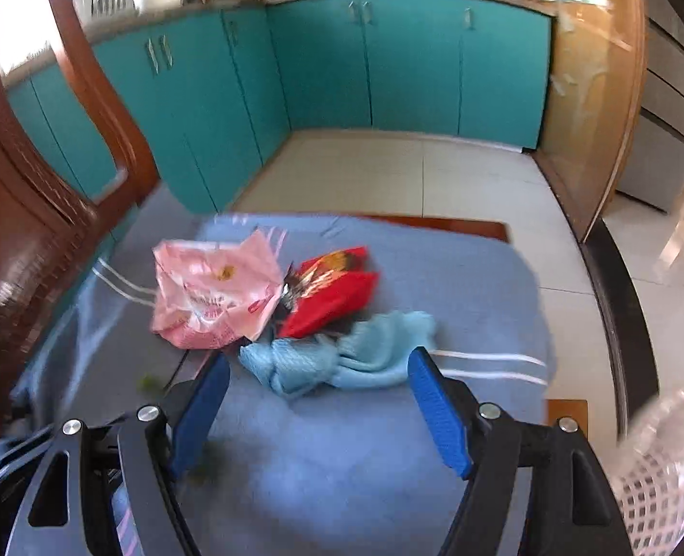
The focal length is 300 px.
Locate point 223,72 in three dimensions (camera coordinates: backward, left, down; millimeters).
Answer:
(-794, 403, -722)

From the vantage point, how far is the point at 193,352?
0.693 feet

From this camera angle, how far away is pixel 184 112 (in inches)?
26.93

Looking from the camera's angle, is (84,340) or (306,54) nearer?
(84,340)

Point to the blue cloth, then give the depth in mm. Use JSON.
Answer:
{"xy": [306, 364], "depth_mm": 164}

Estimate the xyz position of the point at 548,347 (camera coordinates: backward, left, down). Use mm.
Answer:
(-184, -161, 53)

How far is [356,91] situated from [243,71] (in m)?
0.54

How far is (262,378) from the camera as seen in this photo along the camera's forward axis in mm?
168

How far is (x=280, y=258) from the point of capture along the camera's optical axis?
0.26 m

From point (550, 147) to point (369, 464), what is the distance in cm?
146.6

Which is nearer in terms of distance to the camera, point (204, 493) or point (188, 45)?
point (204, 493)

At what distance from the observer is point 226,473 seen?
148mm

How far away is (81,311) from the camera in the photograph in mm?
231

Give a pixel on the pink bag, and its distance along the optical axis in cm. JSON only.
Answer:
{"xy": [215, 296], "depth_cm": 20.0}

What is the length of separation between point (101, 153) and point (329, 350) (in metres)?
0.67

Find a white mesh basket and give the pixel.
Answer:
(663, 484)

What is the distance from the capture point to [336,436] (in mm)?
161

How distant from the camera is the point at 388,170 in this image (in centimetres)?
115.3

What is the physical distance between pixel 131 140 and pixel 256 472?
0.35 meters

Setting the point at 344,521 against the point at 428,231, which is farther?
the point at 428,231
